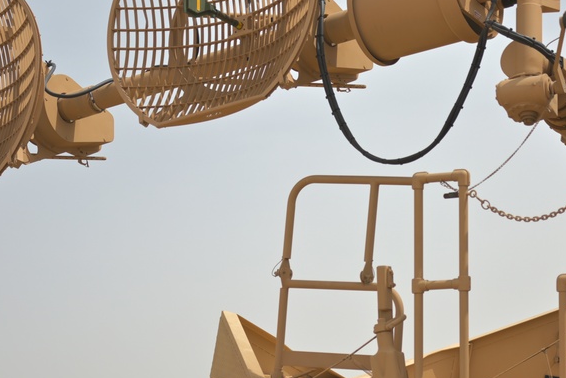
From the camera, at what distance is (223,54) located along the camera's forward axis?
10132 millimetres

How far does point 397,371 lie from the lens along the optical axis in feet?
30.1

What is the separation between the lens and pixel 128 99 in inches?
404

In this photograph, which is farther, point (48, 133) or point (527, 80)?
point (48, 133)

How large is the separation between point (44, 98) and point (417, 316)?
3736mm

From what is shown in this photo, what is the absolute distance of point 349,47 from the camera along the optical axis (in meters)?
10.1

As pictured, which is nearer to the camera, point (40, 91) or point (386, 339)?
point (386, 339)

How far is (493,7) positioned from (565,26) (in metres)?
0.78

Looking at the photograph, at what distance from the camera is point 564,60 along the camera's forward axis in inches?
366

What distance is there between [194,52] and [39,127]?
6.02 feet

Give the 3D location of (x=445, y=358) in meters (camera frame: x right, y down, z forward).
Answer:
(1.25, 1.30, 11.25)

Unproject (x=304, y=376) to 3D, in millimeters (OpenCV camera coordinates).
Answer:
(148, 1289, 10094)

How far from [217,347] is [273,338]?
50cm

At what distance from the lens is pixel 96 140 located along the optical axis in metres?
11.9

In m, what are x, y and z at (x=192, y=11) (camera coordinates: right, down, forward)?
(-0.61, -1.20, 9.93)

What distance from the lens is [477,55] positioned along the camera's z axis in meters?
9.23

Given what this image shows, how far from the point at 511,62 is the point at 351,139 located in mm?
1143

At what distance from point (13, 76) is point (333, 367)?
3457 millimetres

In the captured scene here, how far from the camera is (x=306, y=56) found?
32.9ft
